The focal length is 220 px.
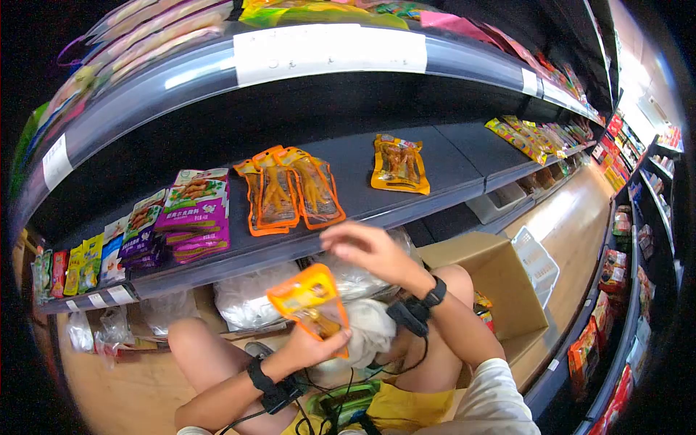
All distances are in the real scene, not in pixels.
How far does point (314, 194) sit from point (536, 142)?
37.83 inches

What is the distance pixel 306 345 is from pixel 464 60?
421mm

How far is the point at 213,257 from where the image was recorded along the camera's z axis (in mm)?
336

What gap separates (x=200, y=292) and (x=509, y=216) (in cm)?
129.2

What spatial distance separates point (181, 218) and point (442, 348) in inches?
17.94

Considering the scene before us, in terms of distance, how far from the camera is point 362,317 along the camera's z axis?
0.893ft

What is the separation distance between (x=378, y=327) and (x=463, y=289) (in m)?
0.18

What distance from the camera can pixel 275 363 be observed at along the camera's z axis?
0.24m

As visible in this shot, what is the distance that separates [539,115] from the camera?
3.190ft

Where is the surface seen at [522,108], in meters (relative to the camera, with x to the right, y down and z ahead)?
(1.023, -0.603, 0.920)

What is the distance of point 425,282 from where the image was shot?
11.22 inches

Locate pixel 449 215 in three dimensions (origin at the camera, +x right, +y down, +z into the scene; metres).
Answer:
(0.394, 0.022, 0.820)

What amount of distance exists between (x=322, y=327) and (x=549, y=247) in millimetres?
1424

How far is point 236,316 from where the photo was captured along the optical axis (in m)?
0.48

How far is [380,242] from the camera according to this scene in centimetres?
28.9

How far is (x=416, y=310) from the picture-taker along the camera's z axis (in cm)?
29.8

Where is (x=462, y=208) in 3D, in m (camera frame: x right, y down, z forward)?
(0.459, -0.007, 0.831)

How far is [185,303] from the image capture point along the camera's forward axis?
0.50 meters
